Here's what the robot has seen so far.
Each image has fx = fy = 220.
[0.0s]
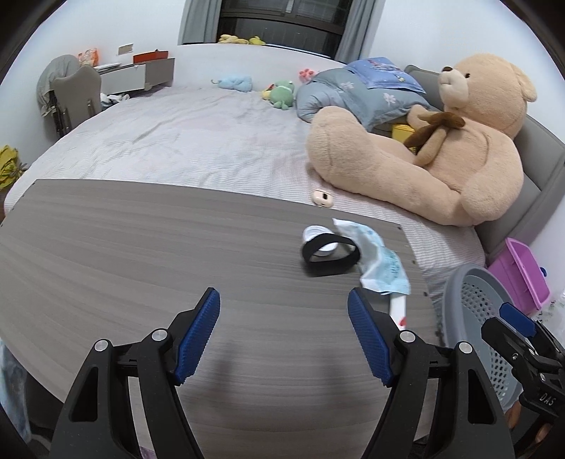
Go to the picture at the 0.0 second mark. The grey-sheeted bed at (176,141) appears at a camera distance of 58 centimetres.
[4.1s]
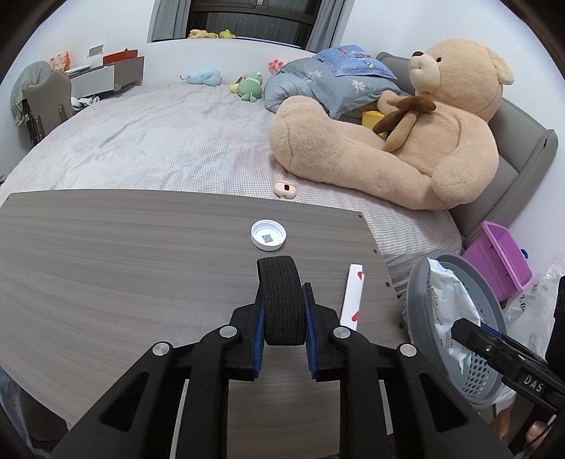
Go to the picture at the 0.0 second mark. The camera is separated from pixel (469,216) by 48 centimetres.
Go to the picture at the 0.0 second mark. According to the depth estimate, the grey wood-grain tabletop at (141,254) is 20 centimetres from the camera.
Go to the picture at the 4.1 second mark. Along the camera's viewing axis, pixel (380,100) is 78 centimetres out.
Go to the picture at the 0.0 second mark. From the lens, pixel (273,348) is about 17 centimetres away.
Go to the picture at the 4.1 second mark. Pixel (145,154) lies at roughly 48 centimetres from the camera.
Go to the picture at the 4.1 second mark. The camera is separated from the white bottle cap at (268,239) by 25 centimetres.
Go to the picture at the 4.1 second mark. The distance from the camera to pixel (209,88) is 109 centimetres.
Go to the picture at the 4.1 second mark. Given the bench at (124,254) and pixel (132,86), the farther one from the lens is pixel (132,86).
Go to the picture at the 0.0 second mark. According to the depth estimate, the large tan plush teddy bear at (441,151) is 55 centimetres from the camera.
